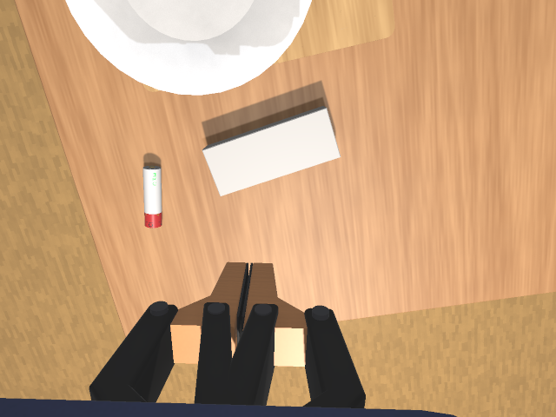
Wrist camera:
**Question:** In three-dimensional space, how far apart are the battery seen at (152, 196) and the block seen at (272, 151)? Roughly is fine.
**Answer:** ~14 centimetres

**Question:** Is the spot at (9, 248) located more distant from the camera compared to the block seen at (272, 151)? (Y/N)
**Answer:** Y

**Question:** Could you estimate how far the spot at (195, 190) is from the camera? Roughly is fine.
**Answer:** ~43 centimetres

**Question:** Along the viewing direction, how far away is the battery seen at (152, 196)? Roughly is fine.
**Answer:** ~41 centimetres

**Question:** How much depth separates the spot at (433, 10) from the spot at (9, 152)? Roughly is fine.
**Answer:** ~97 centimetres

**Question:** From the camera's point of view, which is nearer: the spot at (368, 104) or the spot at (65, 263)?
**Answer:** the spot at (368, 104)

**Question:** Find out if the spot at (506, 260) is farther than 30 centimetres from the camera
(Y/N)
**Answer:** Y

